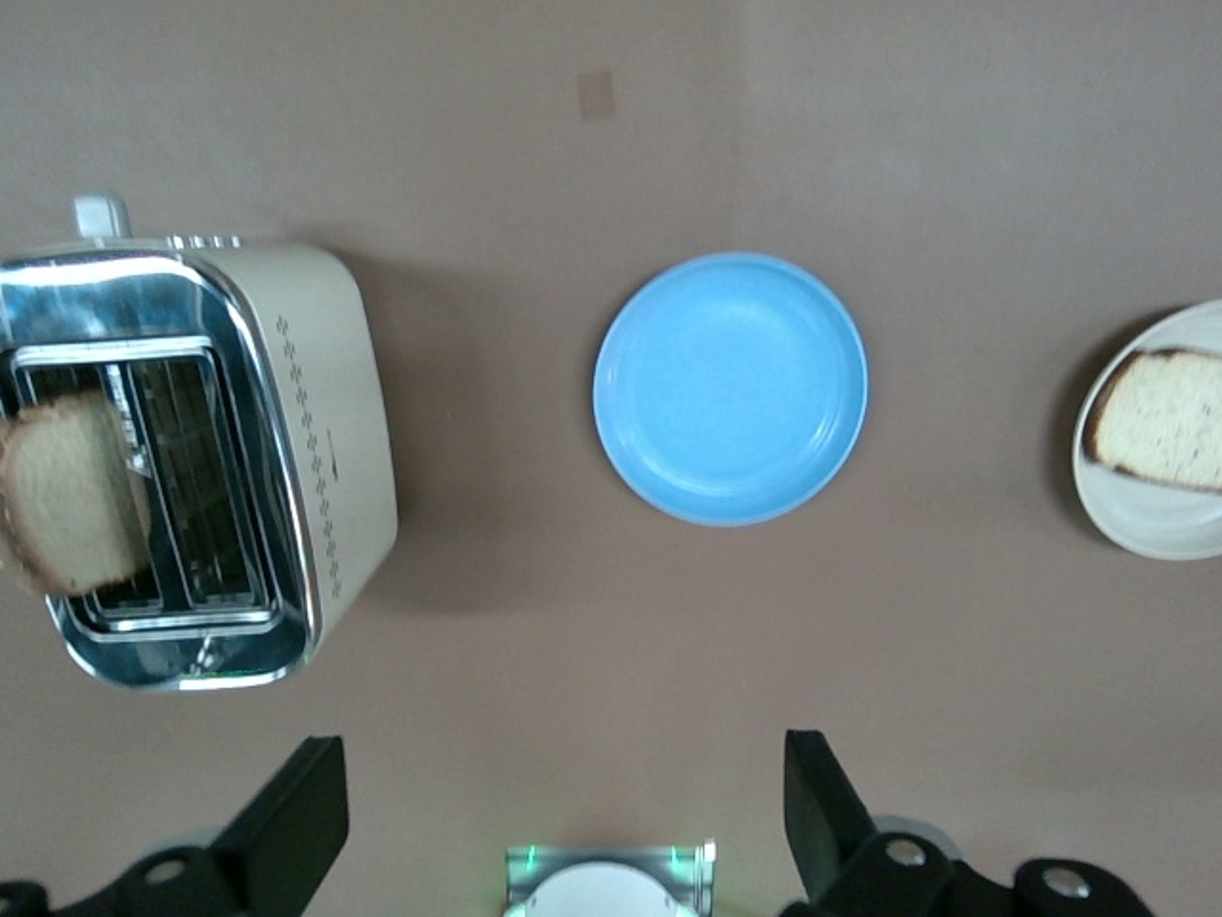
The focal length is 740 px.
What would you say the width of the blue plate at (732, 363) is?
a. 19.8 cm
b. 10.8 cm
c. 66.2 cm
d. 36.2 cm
a
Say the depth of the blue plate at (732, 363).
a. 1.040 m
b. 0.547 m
b
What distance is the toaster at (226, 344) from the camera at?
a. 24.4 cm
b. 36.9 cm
b
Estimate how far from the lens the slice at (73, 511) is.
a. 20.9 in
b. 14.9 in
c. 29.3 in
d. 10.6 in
b
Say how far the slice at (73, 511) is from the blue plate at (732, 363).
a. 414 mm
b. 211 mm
a
